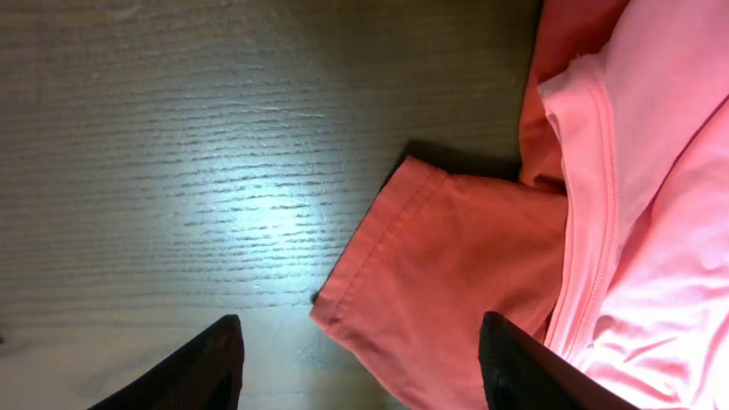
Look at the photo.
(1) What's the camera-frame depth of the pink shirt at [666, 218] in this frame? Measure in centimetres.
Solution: About 18.6 cm
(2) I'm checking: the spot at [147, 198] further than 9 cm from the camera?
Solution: Yes
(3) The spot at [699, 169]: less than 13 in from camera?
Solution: Yes
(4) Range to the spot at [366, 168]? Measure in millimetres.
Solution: About 170 mm
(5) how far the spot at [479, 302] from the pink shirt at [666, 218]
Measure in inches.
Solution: About 3.9 in
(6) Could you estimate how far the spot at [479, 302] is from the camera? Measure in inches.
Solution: About 7.9 in
